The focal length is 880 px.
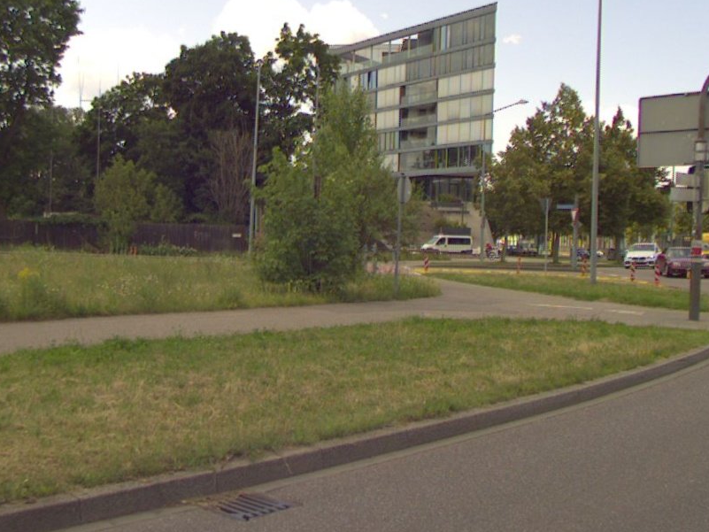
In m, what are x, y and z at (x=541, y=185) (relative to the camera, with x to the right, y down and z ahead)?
(12.50, -5.38, 63.08)

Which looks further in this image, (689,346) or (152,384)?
(689,346)

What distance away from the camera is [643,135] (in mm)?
20859

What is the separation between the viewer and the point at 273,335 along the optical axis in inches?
465

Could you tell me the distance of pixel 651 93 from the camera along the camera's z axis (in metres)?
20.7

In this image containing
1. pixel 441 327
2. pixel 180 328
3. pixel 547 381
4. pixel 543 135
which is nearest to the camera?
pixel 547 381

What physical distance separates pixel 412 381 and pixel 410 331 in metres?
4.86

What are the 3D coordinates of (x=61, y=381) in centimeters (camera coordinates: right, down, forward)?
(-278, 107, 806)

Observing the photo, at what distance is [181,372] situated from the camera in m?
8.99

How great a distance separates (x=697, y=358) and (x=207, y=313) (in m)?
7.37

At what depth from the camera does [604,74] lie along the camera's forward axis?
30.9 meters

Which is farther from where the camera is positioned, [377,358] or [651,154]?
[651,154]

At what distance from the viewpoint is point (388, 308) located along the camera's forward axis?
17.6 metres

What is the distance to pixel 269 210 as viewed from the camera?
19138 millimetres

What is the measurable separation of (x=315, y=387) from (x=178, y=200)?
51067 millimetres

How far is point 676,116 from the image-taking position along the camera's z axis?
66.9 ft

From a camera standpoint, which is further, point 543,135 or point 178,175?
point 543,135

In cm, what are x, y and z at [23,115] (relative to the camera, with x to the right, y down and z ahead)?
(-2579, -1132, 6550)

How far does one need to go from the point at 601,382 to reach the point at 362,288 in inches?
405

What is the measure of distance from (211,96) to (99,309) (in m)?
47.3

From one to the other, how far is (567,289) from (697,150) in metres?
7.92

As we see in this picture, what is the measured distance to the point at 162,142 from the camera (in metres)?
57.8

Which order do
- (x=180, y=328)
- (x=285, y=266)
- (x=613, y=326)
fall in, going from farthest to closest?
(x=285, y=266) > (x=613, y=326) > (x=180, y=328)
